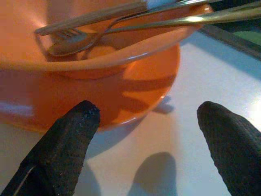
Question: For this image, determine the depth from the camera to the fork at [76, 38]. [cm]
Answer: 15.5 centimetres

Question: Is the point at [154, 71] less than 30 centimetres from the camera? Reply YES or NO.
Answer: YES

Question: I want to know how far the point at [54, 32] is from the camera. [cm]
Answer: 13.8 centimetres

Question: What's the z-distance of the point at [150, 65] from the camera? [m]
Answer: 0.159 metres

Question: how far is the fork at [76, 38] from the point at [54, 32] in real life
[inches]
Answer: 0.8 inches

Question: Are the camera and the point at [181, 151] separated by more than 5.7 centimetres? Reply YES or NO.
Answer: YES

